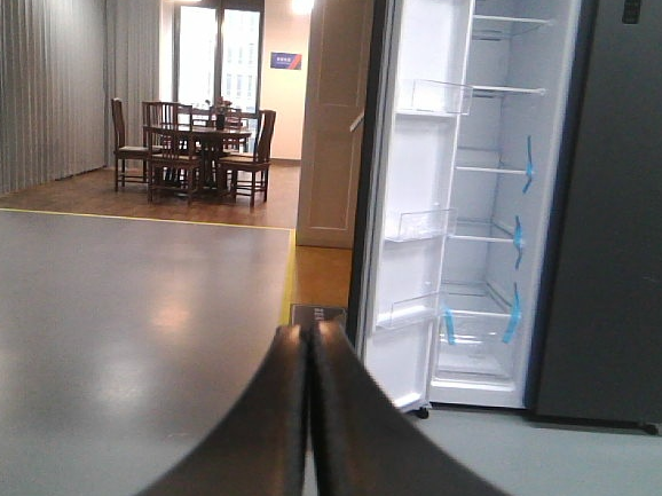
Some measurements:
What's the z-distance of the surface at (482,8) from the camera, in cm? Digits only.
224.4
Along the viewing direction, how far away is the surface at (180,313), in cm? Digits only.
277.6
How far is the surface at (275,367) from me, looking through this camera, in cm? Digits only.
9.7
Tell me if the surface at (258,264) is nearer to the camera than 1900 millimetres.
Nope.
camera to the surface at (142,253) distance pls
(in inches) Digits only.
149.6
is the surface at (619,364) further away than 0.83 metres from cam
Yep.
